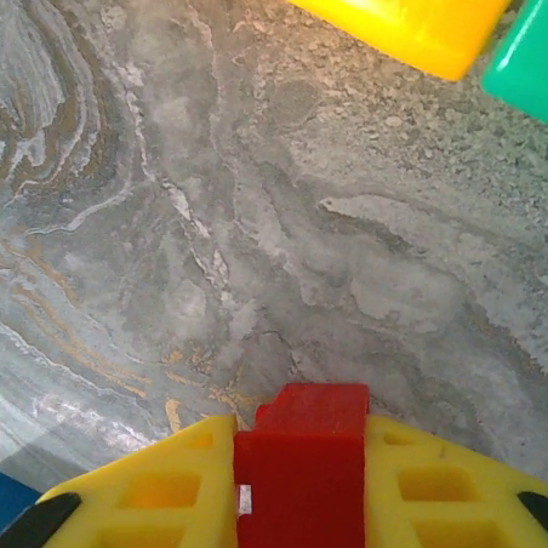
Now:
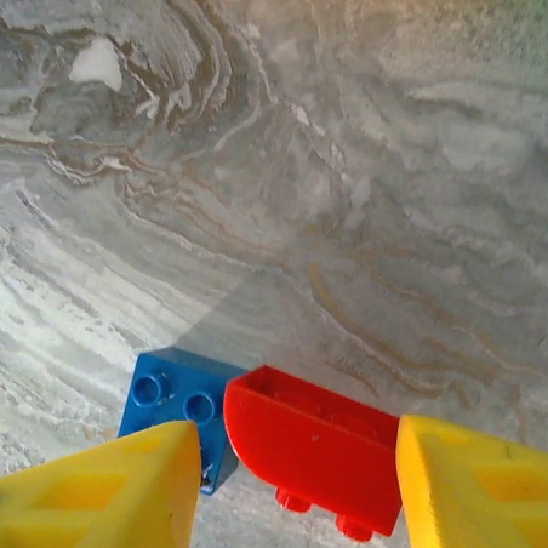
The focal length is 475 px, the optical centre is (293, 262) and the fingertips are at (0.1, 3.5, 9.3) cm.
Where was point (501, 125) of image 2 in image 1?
[429, 267]
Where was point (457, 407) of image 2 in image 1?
out of view
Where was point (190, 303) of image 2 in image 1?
[21, 420]
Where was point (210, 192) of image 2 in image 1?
[57, 283]
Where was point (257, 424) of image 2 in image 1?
out of view
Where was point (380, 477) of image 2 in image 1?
out of view
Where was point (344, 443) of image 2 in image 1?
out of view
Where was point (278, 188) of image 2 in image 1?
[142, 295]
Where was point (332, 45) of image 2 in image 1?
[233, 116]
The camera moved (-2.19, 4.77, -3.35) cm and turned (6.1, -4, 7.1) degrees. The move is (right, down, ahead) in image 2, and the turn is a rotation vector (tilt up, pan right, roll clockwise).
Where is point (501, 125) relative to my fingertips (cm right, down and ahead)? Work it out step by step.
Same point in image 1: (429, 267)
Lens distortion: small
With the camera's turn undone = (429, 267) rotated by (-6.1, 4, -7.1) degrees = (469, 299)
Disparity in y = 299 - 125 = 174 px
Pixels from centre = 299 - 262 = 37 px
Depth = (focal length * move down - pixels from centre * move ahead) / disparity = (475 * 4.77 - 37 * (-3.35)) / 174 = (2265.75 - (-123.95)) / 174 = 2389.7 / 174 = 13.7 cm
Right of the camera = (x - centre x) * depth / focal length = (501 - 293) * 13.7 / 475 = 6.0 cm
Down from the camera = (y - centre y) * depth / focal length = (125 - 262) * 13.7 / 475 = -4.0 cm
Offset = (right, down, depth) - fingertips = (6.0, -4.0, 13.7) - (0.1, 3.5, 9.3) = (5.9, -7.5, 4.4) cm
If I closed now, would that point be between the fingertips? no
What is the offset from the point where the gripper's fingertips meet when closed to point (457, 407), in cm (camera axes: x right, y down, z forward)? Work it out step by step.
Same point in image 1: out of view, so can't triangulate
Depth by eye ~ 13.3 cm
Right of the camera = (x - centre x) * depth / focal length = (457 - 293) * 13.3 / 475 = 4.6 cm
Down from the camera = (y - centre y) * depth / focal length = (407 - 262) * 13.3 / 475 = 4.1 cm
Offset = (right, down, depth) - fingertips = (4.6, 4.1, 13.3) - (0.1, 3.5, 9.3) = (4.5, 0.6, 4.0) cm
If I closed now, would that point be between the fingertips? no
